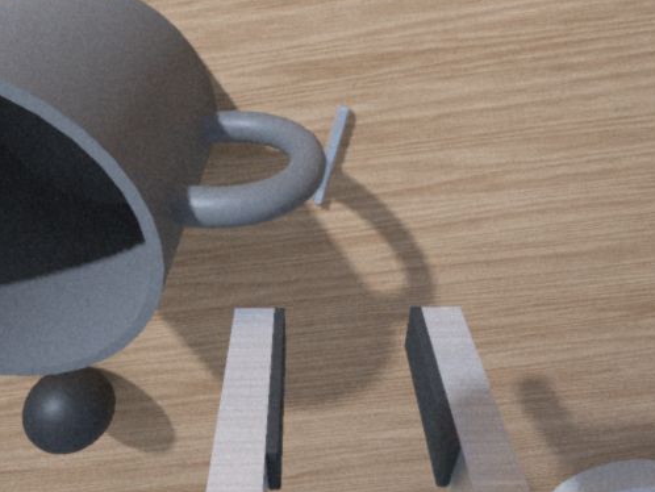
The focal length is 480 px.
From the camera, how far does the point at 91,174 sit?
0.176m

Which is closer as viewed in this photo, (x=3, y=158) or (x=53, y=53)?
(x=53, y=53)

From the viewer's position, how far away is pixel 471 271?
0.719 ft

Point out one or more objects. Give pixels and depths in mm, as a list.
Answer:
- ball (69, 411): 214 mm
- mug (33, 203): 167 mm

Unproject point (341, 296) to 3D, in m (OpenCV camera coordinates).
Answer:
(0.006, 0.023, 0.224)

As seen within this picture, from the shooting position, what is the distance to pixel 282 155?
0.180 meters

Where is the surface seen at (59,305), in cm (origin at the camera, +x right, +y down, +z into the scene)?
(-7.8, 1.7, 13.9)

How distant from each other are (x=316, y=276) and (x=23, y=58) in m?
0.148

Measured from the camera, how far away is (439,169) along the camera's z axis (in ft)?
0.615

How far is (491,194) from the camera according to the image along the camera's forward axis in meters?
0.195

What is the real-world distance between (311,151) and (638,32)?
0.403ft

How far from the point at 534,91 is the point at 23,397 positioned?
28.4 centimetres

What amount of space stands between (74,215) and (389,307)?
0.460 ft

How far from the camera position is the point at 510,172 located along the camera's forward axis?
0.190 metres

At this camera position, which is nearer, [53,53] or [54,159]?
[53,53]

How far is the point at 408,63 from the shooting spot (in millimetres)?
162

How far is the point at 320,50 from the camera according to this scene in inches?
6.23
